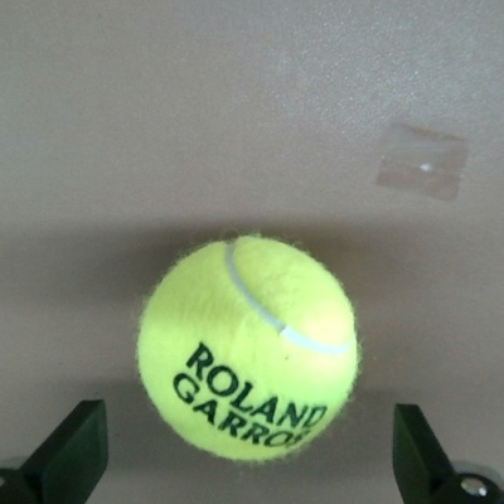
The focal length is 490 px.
**Check whether the yellow-green tennis ball located at (x=248, y=350) sits less than 4 inches away from the jaw tips. Answer yes or no.**
Yes.

